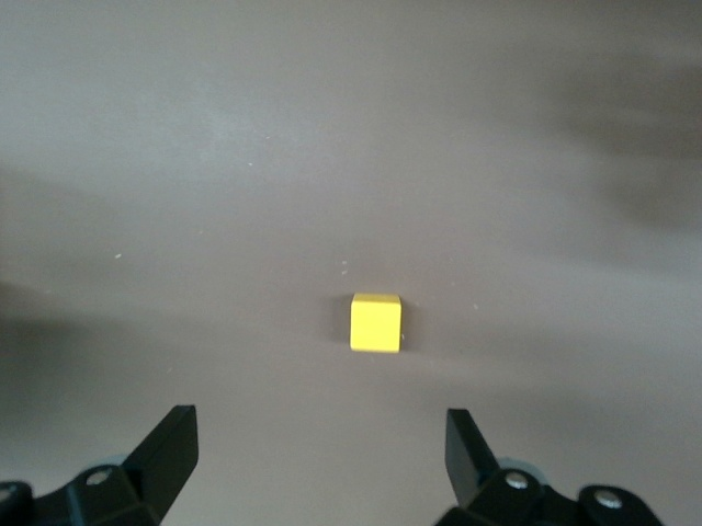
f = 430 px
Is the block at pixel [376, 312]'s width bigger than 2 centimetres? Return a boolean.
true
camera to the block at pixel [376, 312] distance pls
42.4 centimetres
